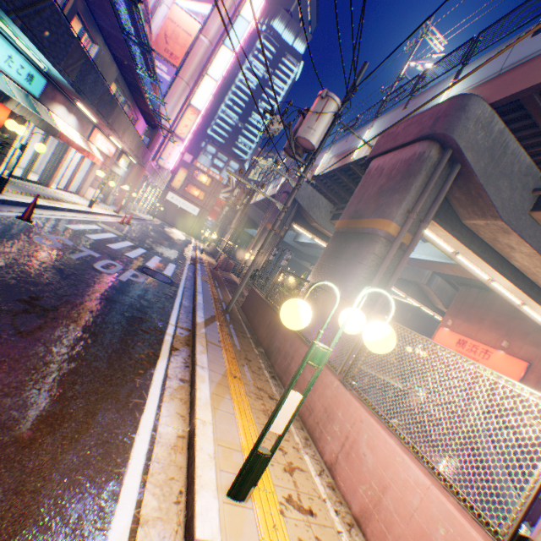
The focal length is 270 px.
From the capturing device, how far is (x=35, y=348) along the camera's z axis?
335 cm

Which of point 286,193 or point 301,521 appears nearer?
point 301,521

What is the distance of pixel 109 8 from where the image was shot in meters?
9.55

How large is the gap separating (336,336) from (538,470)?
175 centimetres

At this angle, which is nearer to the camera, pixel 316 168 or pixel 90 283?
pixel 90 283

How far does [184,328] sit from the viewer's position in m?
6.49

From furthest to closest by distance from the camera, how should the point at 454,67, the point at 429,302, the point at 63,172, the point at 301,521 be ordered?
the point at 429,302, the point at 63,172, the point at 454,67, the point at 301,521

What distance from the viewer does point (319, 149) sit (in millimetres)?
9523

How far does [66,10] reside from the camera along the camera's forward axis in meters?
9.50

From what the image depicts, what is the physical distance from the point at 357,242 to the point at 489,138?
15.6 ft

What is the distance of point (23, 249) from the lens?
5.88 metres

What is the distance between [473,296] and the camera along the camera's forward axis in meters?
22.6

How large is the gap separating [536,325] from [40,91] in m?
29.1

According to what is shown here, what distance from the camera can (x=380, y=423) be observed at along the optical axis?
351 cm

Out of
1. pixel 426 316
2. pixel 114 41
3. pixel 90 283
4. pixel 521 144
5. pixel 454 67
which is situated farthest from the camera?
pixel 426 316

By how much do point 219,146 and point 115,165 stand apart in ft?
211

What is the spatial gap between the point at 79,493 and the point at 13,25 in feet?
33.7

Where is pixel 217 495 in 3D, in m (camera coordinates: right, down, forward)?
(-0.49, 2.09, 2.51)

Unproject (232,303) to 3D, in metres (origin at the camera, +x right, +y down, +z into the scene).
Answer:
(-1.33, 1.15, 9.57)

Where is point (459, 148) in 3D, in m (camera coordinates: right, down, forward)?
(5.46, -3.53, 7.82)

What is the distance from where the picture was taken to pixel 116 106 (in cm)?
1301

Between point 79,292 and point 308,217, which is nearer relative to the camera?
point 79,292

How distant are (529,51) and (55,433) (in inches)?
503
